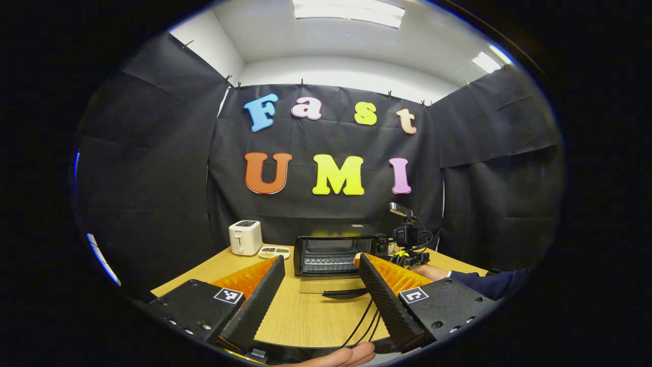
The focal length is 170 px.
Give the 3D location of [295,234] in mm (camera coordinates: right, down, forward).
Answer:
(-180, 336, 978)

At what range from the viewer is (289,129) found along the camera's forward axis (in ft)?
3.497

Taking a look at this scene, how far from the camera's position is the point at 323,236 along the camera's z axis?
20.64 inches

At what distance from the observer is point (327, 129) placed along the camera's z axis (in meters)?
1.108

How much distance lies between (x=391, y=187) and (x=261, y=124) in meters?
1.066

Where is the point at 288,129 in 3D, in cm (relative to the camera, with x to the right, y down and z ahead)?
(-24.8, -46.2, 106.5)

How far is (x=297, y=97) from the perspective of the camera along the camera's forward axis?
1.098 metres

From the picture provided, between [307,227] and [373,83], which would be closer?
[307,227]

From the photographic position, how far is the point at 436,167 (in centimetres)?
108.5

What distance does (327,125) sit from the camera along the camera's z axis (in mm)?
1110

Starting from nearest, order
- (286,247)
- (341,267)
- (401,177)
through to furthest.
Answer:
(341,267)
(286,247)
(401,177)

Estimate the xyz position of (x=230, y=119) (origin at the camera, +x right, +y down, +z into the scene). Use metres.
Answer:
(-0.701, -0.578, 0.978)

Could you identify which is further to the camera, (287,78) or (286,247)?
(287,78)

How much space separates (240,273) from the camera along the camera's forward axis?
95 mm

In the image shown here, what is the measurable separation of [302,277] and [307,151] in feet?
2.807

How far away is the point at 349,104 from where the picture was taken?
1.157m

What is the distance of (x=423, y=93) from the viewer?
1.273m

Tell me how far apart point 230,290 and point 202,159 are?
109.5 cm

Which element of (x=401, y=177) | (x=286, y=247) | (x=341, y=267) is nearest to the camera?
(x=341, y=267)

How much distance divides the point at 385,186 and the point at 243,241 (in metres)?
0.957

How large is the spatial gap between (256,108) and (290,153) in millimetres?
521

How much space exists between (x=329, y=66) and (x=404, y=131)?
1116mm

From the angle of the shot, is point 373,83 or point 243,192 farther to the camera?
point 373,83
